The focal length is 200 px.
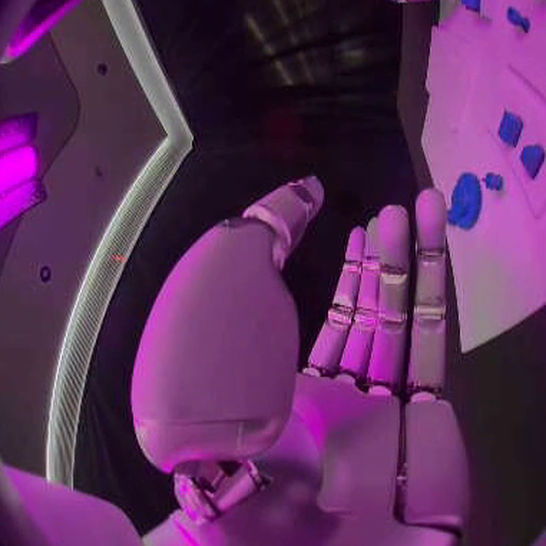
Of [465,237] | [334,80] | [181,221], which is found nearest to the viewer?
[465,237]

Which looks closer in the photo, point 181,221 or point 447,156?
point 447,156

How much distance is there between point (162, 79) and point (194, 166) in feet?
2.63

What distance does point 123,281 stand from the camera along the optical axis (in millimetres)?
1222

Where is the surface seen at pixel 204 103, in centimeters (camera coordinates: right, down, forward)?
(-61.2, -112.5, 135.3)

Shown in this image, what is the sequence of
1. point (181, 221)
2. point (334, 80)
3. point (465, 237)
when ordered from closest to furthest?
point (465, 237) → point (334, 80) → point (181, 221)

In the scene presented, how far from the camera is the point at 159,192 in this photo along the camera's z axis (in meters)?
1.40

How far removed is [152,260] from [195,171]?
0.61m

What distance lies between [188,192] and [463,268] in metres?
1.45

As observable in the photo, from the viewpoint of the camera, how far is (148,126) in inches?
49.56

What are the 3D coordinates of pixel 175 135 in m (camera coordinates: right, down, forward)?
(-0.884, -0.950, 1.441)

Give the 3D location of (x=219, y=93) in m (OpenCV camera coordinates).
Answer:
(-0.442, -1.098, 1.236)

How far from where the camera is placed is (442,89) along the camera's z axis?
0.593 ft

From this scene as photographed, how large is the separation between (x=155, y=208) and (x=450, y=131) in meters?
1.74

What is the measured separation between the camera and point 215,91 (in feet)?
4.05

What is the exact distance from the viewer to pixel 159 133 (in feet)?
4.40

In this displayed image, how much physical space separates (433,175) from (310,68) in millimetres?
993

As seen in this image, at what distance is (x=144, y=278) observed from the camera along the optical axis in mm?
1131

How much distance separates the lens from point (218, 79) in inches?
45.58

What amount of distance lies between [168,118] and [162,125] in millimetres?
80

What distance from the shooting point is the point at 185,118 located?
148.8cm

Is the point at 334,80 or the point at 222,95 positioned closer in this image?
the point at 334,80

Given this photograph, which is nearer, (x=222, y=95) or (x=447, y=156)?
(x=447, y=156)
